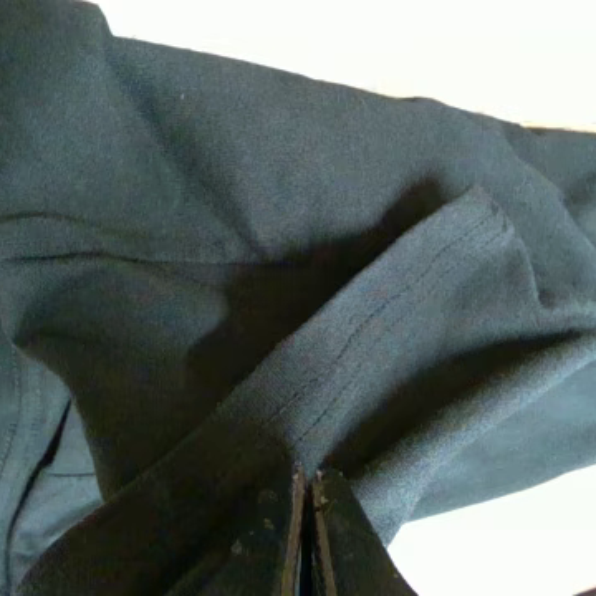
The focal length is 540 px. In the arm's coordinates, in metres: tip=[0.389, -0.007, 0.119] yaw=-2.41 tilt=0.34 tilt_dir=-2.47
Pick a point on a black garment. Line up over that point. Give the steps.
Black garment: pixel (225, 207)
Going straight down, the gripper lands at: (199, 252)
Offset right in the picture: about 0.011 m
Offset up in the picture: about 0.015 m
Picture right, in the arm's axes = (cos(yaw), sin(yaw)) = (cos(-2.41), sin(-2.41)) = (-0.744, -0.668)
Picture up, in the arm's axes = (-sin(yaw), cos(yaw)) = (0.668, -0.744)
Move = offset right * picture right + offset up * picture up = 0.011 * (-0.744, -0.668) + 0.015 * (0.668, -0.744) = (0.002, -0.019) m
New position = tip + move = (0.389, -0.007) + (0.002, -0.019) = (0.391, -0.026) m
Distance to move = sqrt(0.002^2 + (-0.019)^2) = 0.019 m
Lined up before the move (within 0.02 m)? 0.019 < 0.02, so yes
